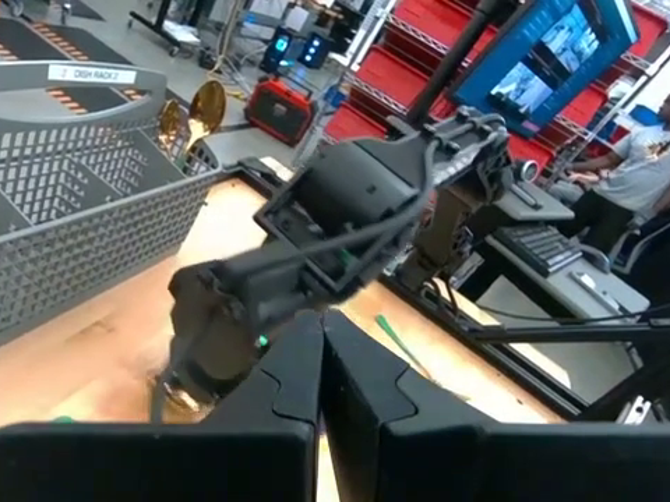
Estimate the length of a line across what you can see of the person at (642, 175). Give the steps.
True size ≈ 55.4 cm
Opposite edges: (618, 142), (665, 208)
Size in pixels = √((665 - 618)² + (208 - 142)²) = 81 px
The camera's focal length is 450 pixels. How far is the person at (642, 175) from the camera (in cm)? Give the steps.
Distance from the camera = focal length · true size / size in pixels = 450 · 55.4 / 81 = 307.8 cm
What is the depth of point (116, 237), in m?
0.42
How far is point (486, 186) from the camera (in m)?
0.46
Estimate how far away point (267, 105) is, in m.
3.49
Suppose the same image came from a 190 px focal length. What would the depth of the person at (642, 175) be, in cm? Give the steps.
Distance from the camera = focal length · true size / size in pixels = 190 · 55.4 / 81 = 130.0 cm
